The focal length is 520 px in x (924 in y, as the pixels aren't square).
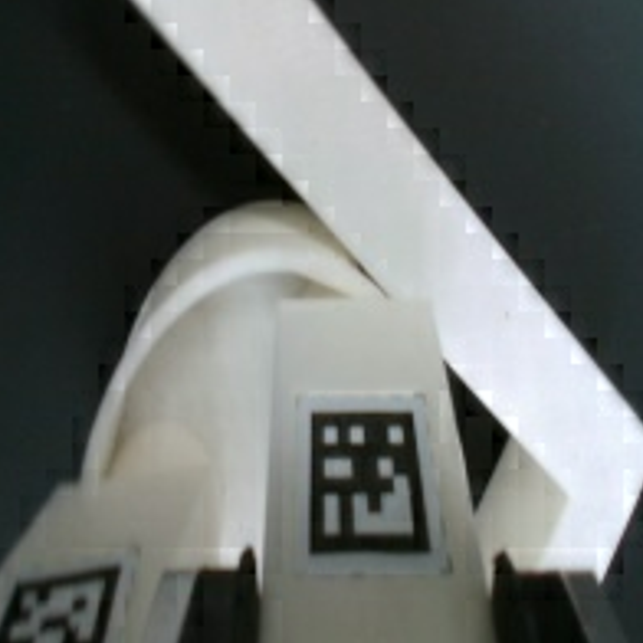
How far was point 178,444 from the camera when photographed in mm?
143

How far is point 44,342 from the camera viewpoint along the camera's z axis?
148 mm

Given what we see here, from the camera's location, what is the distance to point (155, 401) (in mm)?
145

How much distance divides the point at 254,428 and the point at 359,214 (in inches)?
2.06

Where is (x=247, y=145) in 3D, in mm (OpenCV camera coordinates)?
(-20, -27, 144)

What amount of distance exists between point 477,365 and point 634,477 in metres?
0.05

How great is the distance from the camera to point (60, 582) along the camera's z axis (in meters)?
0.09

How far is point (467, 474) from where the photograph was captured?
6.81 inches

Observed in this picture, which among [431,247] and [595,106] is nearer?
[431,247]

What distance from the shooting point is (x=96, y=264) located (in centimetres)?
14.6

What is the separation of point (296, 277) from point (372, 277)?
0.03 metres

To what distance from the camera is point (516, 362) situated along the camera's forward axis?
5.23 inches

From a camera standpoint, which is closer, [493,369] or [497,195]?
[493,369]

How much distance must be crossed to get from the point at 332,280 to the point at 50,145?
78mm

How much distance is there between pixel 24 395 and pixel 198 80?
0.07 metres

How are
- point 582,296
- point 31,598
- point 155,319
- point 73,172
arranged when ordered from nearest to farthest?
1. point 31,598
2. point 155,319
3. point 73,172
4. point 582,296

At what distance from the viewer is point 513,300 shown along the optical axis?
0.425 feet

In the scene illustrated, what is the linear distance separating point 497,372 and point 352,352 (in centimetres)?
5.6

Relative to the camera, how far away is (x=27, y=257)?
143 mm

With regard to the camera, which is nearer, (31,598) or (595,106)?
(31,598)

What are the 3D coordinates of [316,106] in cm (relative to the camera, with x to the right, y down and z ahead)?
(-0.1, -2.7, 11.4)

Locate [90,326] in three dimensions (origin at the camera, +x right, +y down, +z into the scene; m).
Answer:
(-0.065, 0.001, 0.149)

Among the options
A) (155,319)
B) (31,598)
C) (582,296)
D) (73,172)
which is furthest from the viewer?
(582,296)
